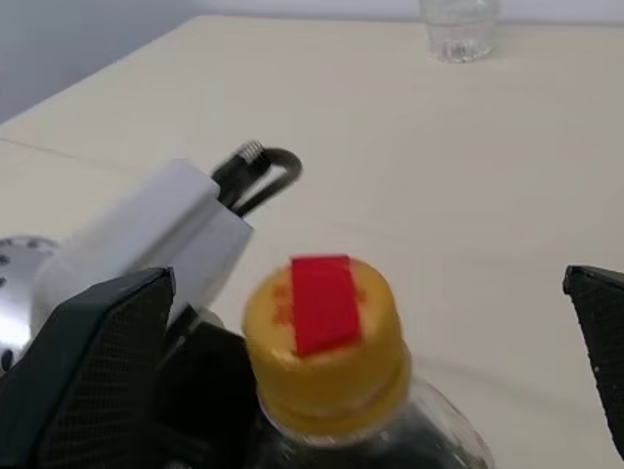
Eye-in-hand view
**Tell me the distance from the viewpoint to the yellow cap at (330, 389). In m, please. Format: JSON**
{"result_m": 0.101}

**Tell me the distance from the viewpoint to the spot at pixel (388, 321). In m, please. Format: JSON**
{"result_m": 0.103}

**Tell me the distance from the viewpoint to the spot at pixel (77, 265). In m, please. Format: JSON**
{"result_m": 0.116}

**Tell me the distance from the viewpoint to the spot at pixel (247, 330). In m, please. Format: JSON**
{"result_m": 0.106}

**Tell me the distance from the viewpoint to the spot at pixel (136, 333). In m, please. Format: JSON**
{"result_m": 0.084}

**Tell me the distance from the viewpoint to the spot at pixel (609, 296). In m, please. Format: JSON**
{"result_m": 0.090}

